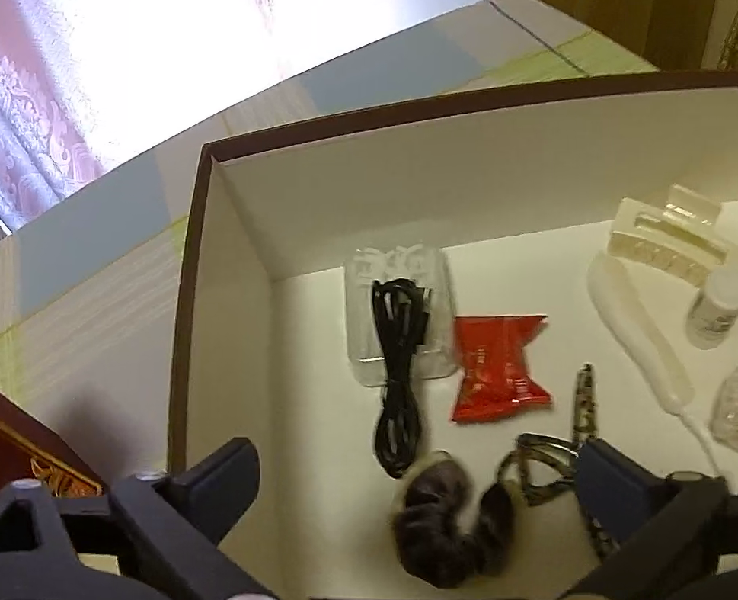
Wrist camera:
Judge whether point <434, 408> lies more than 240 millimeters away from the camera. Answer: yes
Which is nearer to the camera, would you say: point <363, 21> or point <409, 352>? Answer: point <409, 352>
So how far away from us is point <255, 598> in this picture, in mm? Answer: 63 millimeters
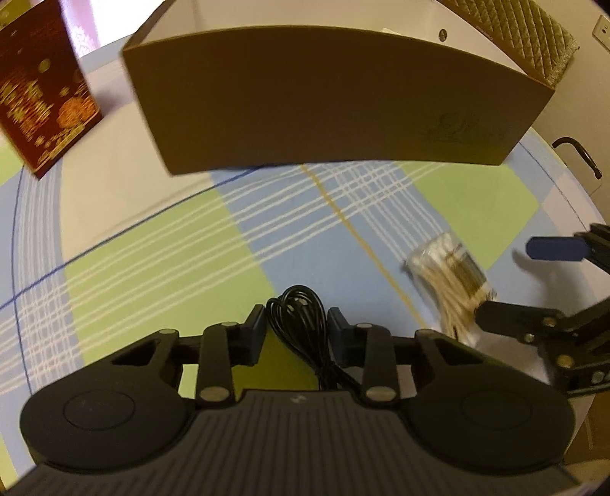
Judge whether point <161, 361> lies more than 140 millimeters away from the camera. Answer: no
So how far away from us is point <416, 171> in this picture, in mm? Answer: 233 millimeters
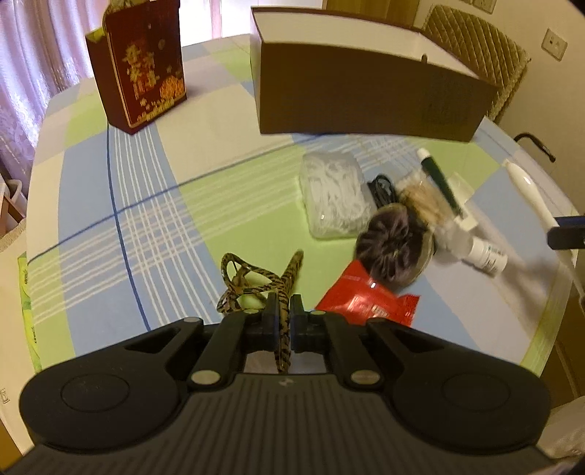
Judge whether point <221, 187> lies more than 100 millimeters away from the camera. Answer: yes
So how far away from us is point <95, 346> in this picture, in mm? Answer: 165 millimeters
